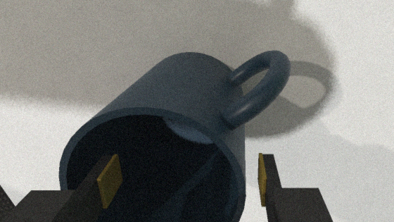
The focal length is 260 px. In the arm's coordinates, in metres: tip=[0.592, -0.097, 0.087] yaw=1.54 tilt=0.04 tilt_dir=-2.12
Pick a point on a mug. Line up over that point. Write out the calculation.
Mug: pixel (173, 156)
Going straight down, the gripper lands at: (209, 101)
Error right in the image ≈ -0.024 m
Error up in the image ≈ -0.036 m
Image right, in the arm's axes = (cos(yaw), sin(yaw)) = (cos(1.54), sin(1.54)) = (0.031, 1.000)
Image up, in the arm's axes = (-sin(yaw), cos(yaw)) = (-1.000, 0.031)
Move = error right · image right + error up · image up = -0.024 · (0.031, 1.000) + (-0.036) · (-1.000, 0.031) = (0.035, -0.025) m
New position = tip + move = (0.592, -0.097) + (0.035, -0.025) = (0.627, -0.122) m
Length of the move = √(0.035² + (-0.025)²) = 0.043 m
Lined up before the move (within 0.02 m)? 0.043 ≥ 0.02, so no
